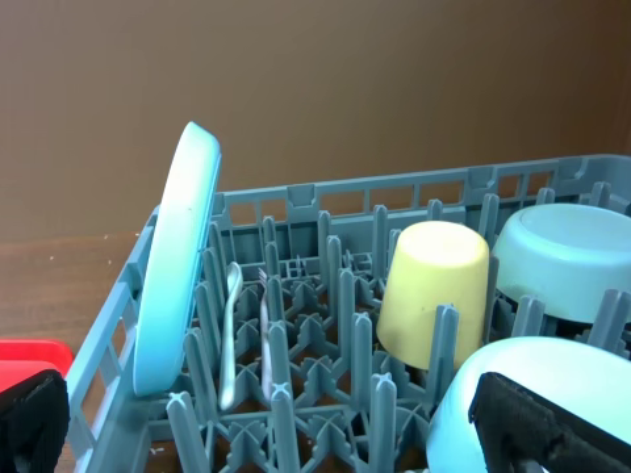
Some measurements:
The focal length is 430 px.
What is the distance between the camera and the spot at x=83, y=438, in m? No need to be exact. Return JSON. Answer: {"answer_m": 0.21}
Checking: how far is the spot at x=226, y=199 from my camera right now, in m? No need to be exact. Return JSON. Answer: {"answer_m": 0.44}
Give me the range from the camera to the spot at x=406, y=96. Give it in m. No need to be exact. Return JSON. Answer: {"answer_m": 0.58}
Taking the spot at x=588, y=300 as the closer one, how much farther is the spot at x=29, y=270, in m? No need to be exact. Return JSON. Answer: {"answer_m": 0.21}
